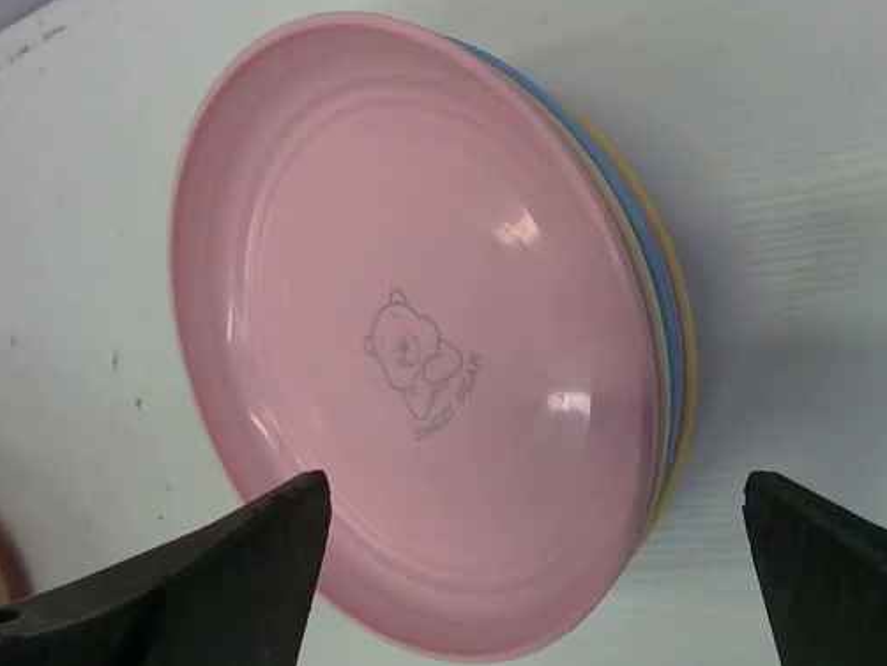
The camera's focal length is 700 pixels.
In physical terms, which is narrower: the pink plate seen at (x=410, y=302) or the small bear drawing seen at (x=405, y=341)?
The small bear drawing.
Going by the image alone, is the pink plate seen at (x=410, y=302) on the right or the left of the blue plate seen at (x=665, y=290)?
Left.
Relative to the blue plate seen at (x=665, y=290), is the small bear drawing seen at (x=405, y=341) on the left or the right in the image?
Left.
